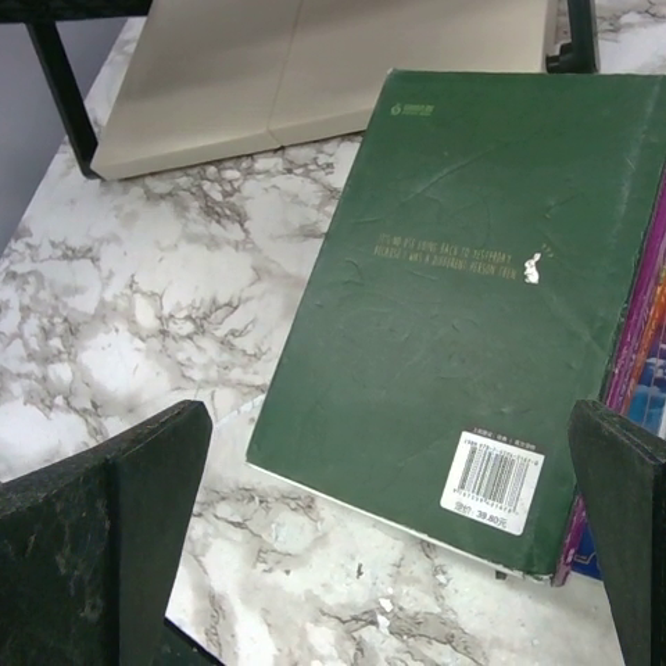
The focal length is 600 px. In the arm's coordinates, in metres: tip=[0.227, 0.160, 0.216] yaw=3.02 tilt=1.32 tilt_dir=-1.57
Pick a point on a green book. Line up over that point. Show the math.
Green book: pixel (454, 333)
Spot straight below the gripper: (512, 477)
Offset right in the picture ≈ -0.019 m
Offset up in the picture ≈ 0.063 m
Picture right, in the arm's axes = (cos(yaw), sin(yaw)) = (cos(3.02), sin(3.02)) = (-0.993, 0.121)
Picture up, in the arm's axes = (-sin(yaw), cos(yaw)) = (-0.121, -0.993)
Move = offset right × picture right + offset up × picture up = -0.019 × (-0.993, 0.121) + 0.063 × (-0.121, -0.993) = (0.011, -0.065) m
New position = tip + move = (0.227, 0.160) + (0.011, -0.065) = (0.238, 0.095) m
Length of the move = √(0.011² + (-0.065)²) = 0.066 m
Lined up before moving (within 0.02 m)? 0.066 ≥ 0.02, so no
